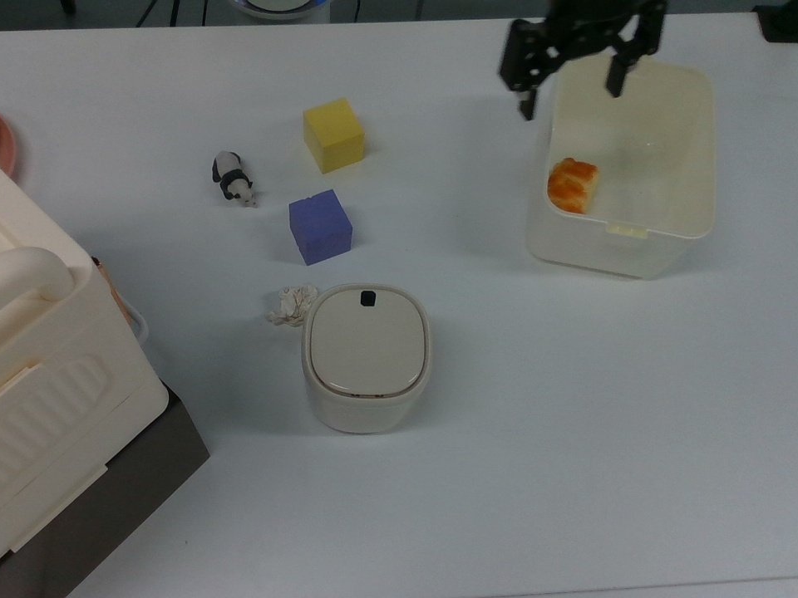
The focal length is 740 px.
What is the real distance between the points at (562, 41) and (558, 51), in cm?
0.9
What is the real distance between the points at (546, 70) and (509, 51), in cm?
3.9
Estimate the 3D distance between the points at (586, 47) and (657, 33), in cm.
7.2
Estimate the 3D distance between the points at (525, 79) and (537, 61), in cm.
2.4
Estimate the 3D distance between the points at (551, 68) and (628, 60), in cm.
8.6
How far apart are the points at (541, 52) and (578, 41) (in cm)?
3.8
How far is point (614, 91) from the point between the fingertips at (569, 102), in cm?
4.4
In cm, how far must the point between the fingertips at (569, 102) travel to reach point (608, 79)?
4.6
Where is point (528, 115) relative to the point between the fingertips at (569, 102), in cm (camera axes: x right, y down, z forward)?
-4.6, 1.7, -1.5
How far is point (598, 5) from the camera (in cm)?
62.0
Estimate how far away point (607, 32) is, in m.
0.66
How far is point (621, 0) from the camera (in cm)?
61.9
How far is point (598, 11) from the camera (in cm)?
62.4
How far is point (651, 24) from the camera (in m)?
0.68
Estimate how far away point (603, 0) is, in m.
0.62
